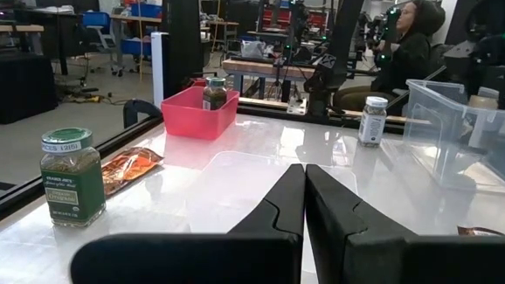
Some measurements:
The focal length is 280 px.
- required lateral move for the green-lidded jar near (70, 164): Left
- tool tip to the green lid near (65, 140): 295 mm
- range to the green-lidded jar near (70, 164): 297 mm
